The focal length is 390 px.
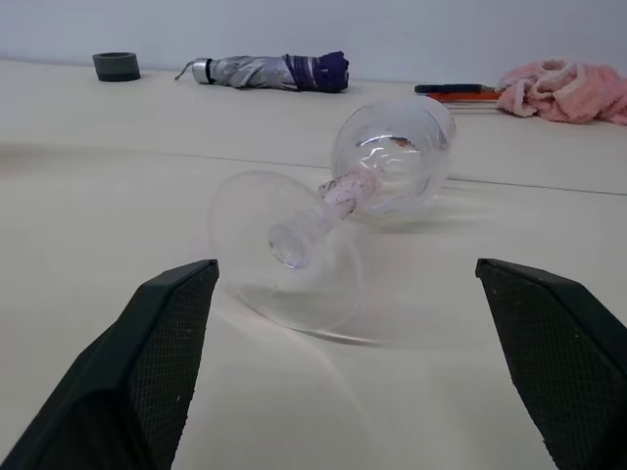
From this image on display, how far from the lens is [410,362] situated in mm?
147

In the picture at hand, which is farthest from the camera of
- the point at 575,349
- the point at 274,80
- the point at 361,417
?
the point at 274,80

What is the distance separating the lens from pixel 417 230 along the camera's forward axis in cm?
23.3

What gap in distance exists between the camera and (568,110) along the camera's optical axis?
1.374 ft

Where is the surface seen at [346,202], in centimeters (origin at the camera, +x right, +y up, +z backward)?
(1.9, 1.7, -18.2)

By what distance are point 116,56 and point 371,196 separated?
1.887 ft

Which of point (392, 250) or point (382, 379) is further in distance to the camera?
point (392, 250)

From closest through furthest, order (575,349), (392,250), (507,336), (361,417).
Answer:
1. (575,349)
2. (507,336)
3. (361,417)
4. (392,250)

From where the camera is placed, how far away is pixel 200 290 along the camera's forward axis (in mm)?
90

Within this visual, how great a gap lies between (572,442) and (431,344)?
8.7cm

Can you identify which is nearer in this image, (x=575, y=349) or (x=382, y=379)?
(x=575, y=349)

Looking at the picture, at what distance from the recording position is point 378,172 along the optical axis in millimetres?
212

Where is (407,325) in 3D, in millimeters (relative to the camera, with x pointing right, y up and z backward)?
(43, -37, -164)

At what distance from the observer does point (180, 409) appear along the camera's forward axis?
7.5 cm

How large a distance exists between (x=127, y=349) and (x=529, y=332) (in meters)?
0.077

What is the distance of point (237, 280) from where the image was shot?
0.190 metres

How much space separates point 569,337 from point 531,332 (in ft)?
0.038

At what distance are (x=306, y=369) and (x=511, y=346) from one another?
0.259ft

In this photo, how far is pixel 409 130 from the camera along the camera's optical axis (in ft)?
0.719

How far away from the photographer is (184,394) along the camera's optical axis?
0.078 m

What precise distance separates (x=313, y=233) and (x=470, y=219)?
0.425ft

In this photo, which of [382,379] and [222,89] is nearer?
[382,379]

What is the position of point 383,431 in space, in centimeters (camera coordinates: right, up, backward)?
(2.5, -6.1, -12.2)
